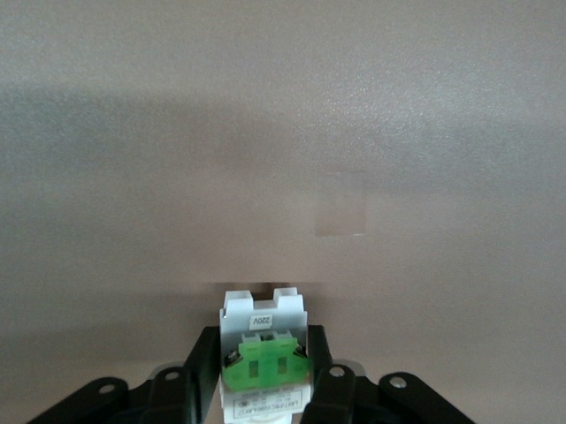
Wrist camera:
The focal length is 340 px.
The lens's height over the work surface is 0.147 m.
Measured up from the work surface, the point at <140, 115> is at 0.000 m.
